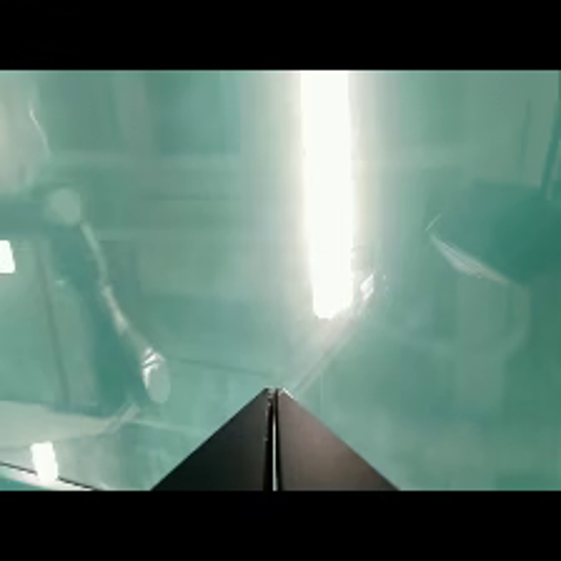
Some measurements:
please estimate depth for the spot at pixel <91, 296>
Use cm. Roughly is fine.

35 centimeters

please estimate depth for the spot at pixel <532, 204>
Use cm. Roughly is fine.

23 centimeters

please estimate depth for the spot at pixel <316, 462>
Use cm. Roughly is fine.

14 centimeters

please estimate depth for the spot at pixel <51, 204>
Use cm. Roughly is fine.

33 centimeters

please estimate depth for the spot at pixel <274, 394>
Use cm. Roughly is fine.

19 centimeters

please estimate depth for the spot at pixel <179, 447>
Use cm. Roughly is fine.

37 centimeters

